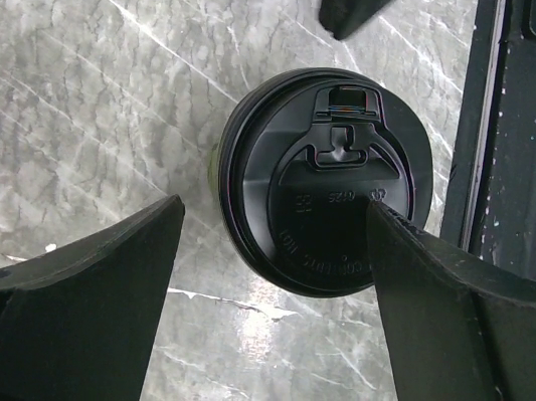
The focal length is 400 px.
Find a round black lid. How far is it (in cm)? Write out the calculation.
Position in the image: (310, 221)
Endpoints: (244, 262), (394, 94)
Size in the image = √((394 - 244)² + (262 - 94)²) = 225 px
Physical size ≈ 8.4 cm
Depth = focal length × physical size / size in the image = 400 × 8.4 / 225 = 14.9 cm
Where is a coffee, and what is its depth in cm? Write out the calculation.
Position in the image: (325, 182)
Endpoints: (245, 261), (392, 95)
Size in the image = √((392 - 245)² + (261 - 95)²) = 222 px
Physical size ≈ 8.3 cm
Depth = focal length × physical size / size in the image = 400 × 8.3 / 222 = 15.0 cm
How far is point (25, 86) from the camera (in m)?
0.231
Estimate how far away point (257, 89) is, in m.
0.147
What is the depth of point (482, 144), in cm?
32.3
